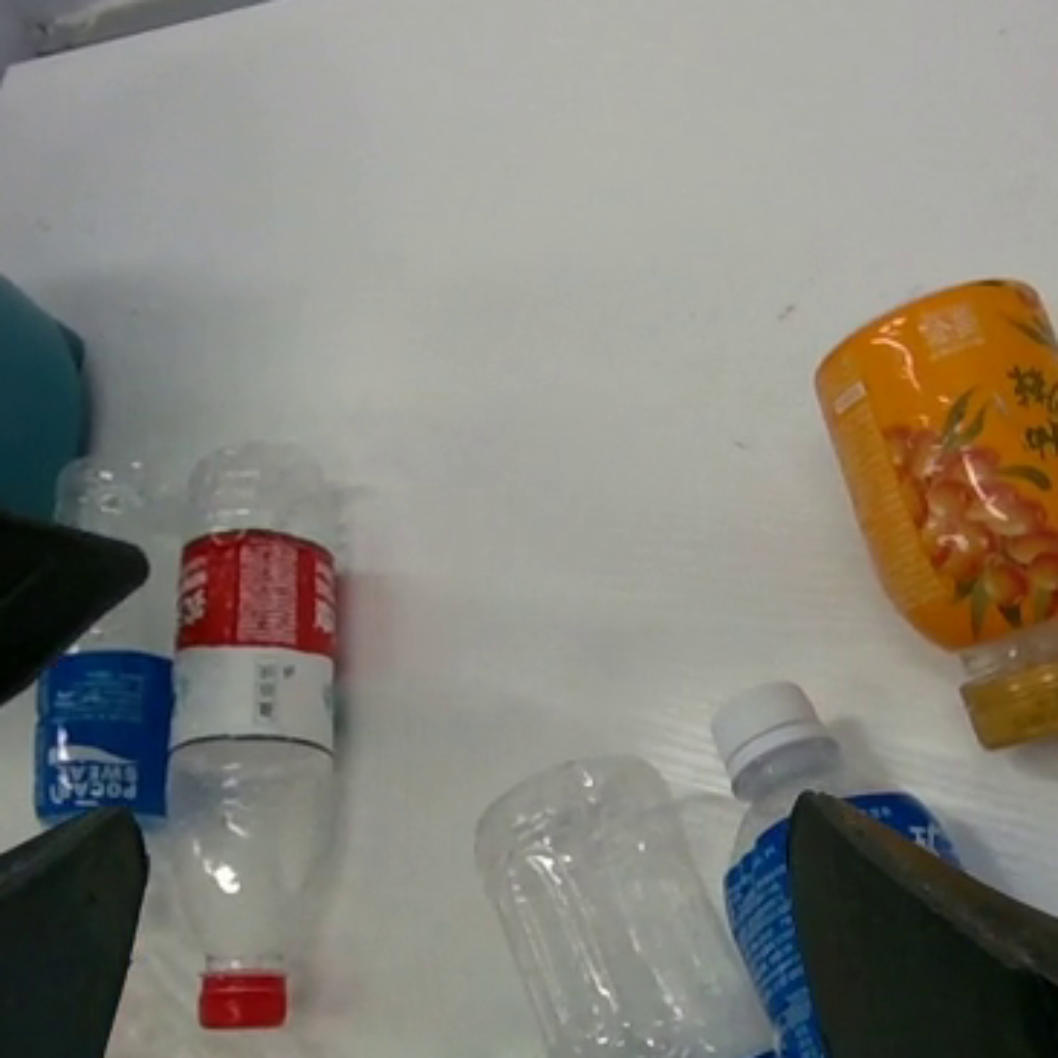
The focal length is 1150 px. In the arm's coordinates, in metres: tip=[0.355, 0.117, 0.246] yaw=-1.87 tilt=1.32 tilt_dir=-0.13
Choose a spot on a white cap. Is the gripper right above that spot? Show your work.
White cap: at (770, 718)
Spot straight below the gripper: (909, 991)
Gap right in the picture ≈ -0.017 m
Gap up in the picture ≈ 0.071 m
Picture right, in the arm's axes = (cos(yaw), sin(yaw)) = (cos(-1.87), sin(-1.87)) = (-0.295, -0.956)
Picture up, in the arm's axes = (-sin(yaw), cos(yaw)) = (0.956, -0.295)
Move = gap right × picture right + gap up × picture up = -0.017 × (-0.295, -0.956) + 0.071 × (0.956, -0.295) = (0.073, -0.005) m
Target = tip + move = (0.355, 0.117) + (0.073, -0.005) = (0.428, 0.112) m
Length of the move = √(0.073² + (-0.005)²) = 0.073 m
Lined up (within 0.02 m)? 0.073 ≥ 0.02, so no
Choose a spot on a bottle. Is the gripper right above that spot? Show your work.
Bottle: at (255, 594)
Spot straight below the gripper: (909, 991)
Gap right in the picture ≈ -0.204 m
Gap up in the picture ≈ 0.155 m
Picture right, in the arm's axes = (cos(yaw), sin(yaw)) = (cos(-1.87), sin(-1.87)) = (-0.295, -0.956)
Picture up, in the arm's axes = (-sin(yaw), cos(yaw)) = (0.956, -0.295)
Move = gap right × picture right + gap up × picture up = -0.204 × (-0.295, -0.956) + 0.155 × (0.956, -0.295) = (0.208, 0.149) m
Target = tip + move = (0.355, 0.117) + (0.208, 0.149) = (0.563, 0.266) m
Length of the move = √(0.208² + 0.149²) = 0.256 m
Lined up (within 0.02 m)? 0.256 ≥ 0.02, so no
